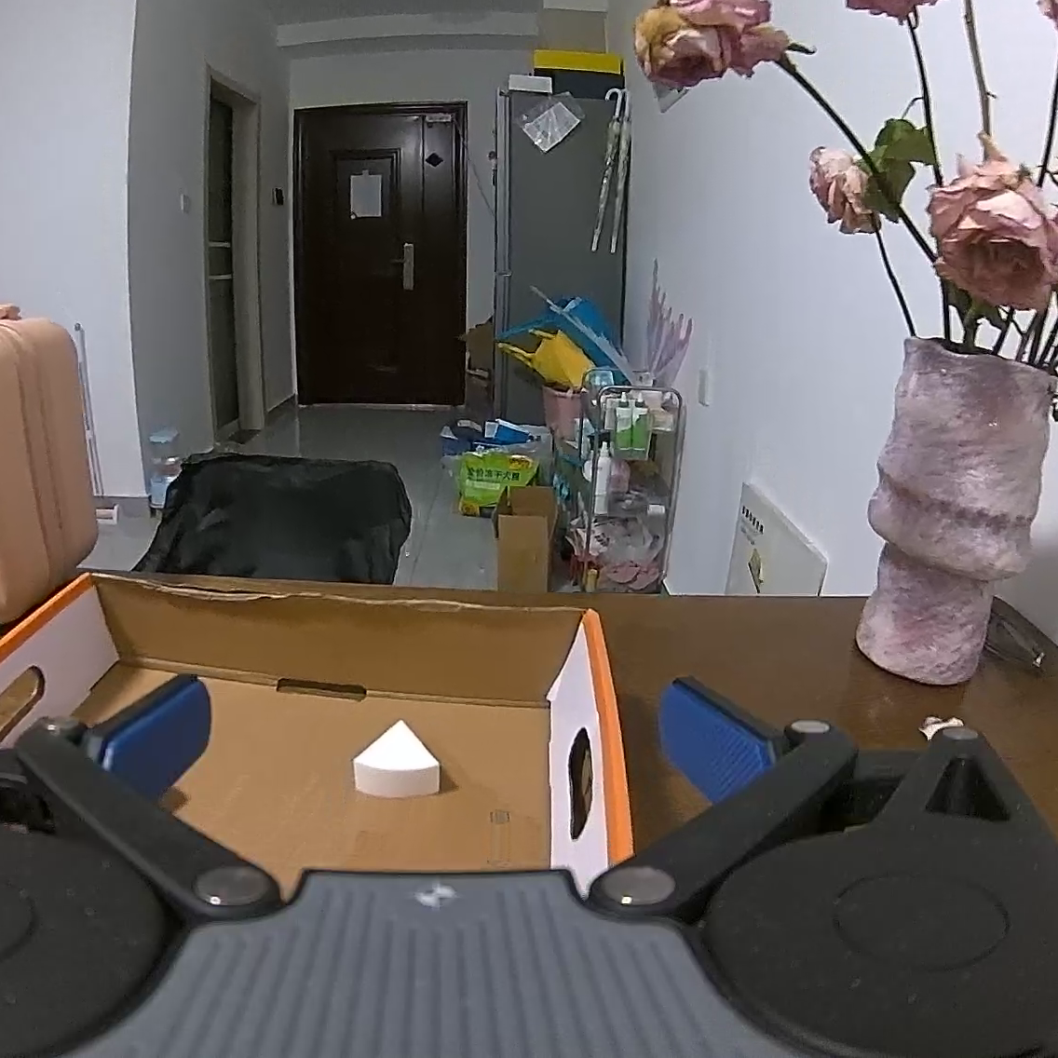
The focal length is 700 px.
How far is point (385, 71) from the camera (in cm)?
394.8
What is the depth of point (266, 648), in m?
0.43
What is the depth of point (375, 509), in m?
1.24
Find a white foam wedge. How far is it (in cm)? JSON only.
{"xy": [397, 766], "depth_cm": 33.5}
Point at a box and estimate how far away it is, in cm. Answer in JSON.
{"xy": [526, 513], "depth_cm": 216.1}
